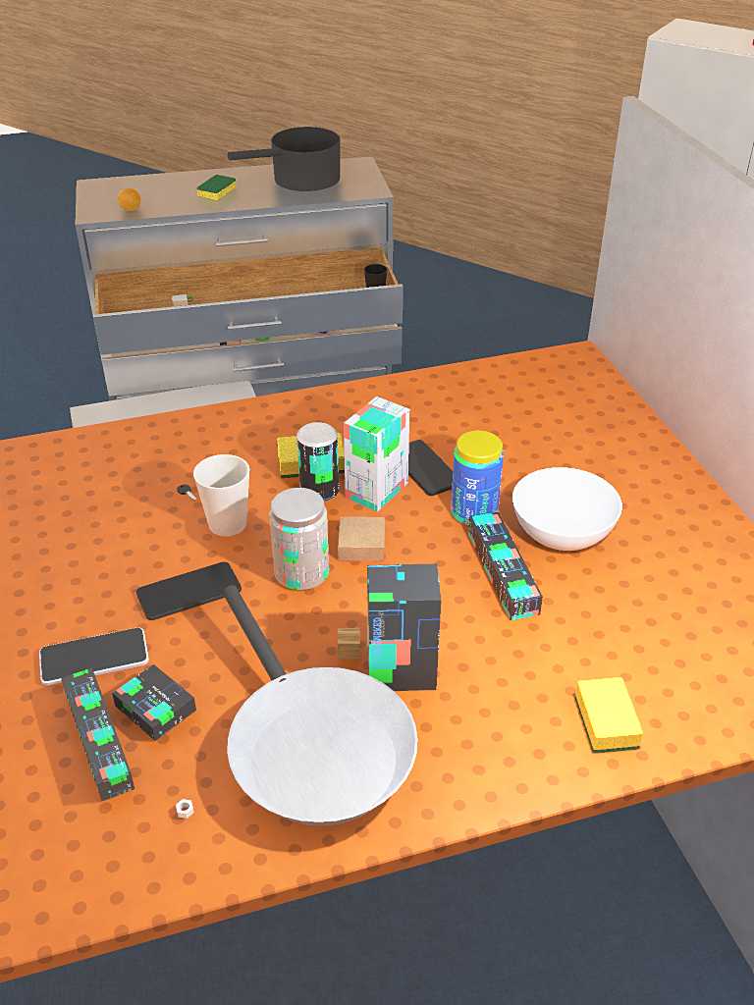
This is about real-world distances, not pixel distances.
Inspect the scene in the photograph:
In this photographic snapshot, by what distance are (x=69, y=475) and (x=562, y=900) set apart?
50.05 inches

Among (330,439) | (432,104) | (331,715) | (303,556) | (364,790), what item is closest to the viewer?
(364,790)

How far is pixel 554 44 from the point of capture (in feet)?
11.700

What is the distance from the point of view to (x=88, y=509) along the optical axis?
5.759ft

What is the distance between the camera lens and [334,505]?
1.763 m

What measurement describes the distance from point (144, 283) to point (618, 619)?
2044 millimetres

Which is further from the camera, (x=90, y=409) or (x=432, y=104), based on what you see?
(x=432, y=104)

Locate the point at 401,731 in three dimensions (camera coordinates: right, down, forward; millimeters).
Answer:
(31, 297, 1377)

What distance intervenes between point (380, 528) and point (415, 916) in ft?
2.926

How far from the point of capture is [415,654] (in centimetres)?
141.1

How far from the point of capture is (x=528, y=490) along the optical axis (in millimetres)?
1725

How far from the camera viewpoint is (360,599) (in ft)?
5.234

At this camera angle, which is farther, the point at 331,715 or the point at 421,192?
the point at 421,192

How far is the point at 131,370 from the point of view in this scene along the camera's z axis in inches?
116.27

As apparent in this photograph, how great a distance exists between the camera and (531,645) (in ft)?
4.999

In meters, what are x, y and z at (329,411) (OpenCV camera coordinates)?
(-0.088, -0.169, 1.972)

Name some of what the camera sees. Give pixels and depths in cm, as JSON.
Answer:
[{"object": "sponge", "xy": [608, 715], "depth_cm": 138.2}, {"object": "phone", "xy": [428, 469], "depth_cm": 182.5}]

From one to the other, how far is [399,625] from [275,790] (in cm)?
25.9
